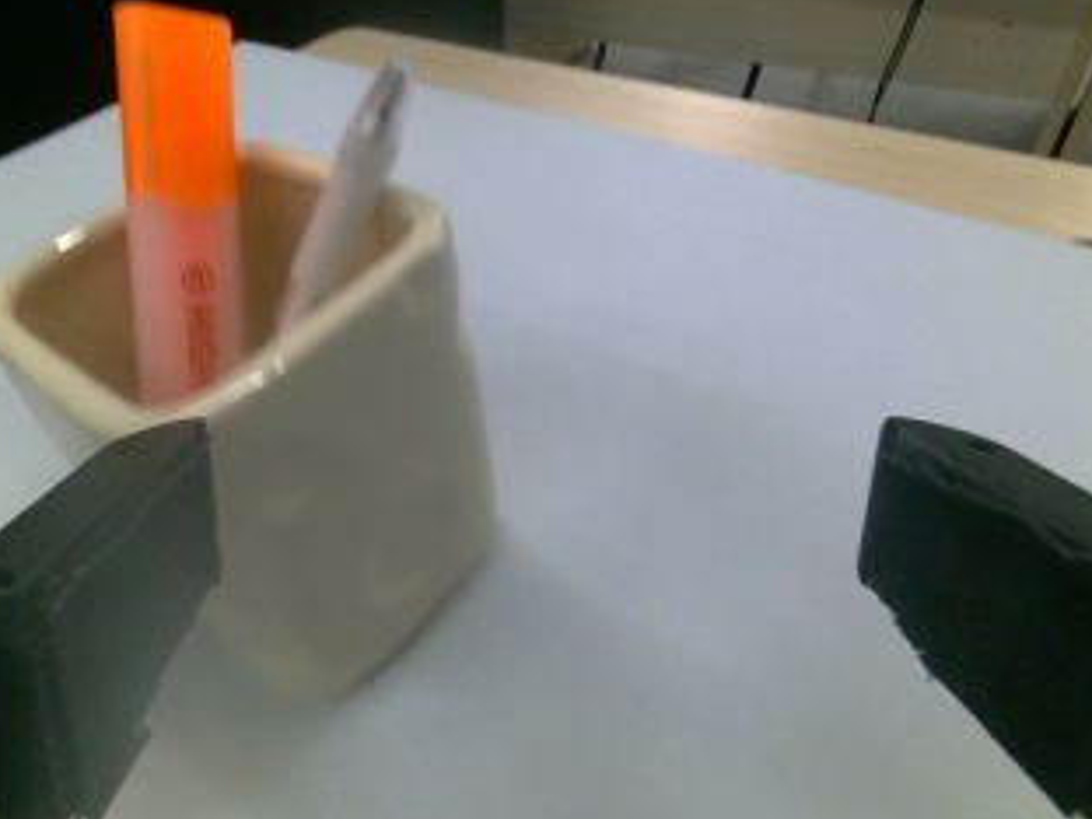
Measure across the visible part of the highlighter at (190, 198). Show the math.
Real size ~ 2.3 cm
Opposite edges: (127, 202), (235, 196)
Apparent size = sqrt((235 - 127)**2 + (202 - 196)**2) = 108 px
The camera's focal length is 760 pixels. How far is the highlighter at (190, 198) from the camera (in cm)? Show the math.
Distance = focal length * real size / apparent size = 760 * 2.3 / 108 = 16.2 cm
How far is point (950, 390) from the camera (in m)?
0.241
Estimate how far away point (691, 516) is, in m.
0.221
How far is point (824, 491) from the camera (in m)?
0.221
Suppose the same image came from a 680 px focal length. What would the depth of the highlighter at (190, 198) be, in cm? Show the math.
Distance = focal length * real size / apparent size = 680 * 2.3 / 108 = 14.5 cm
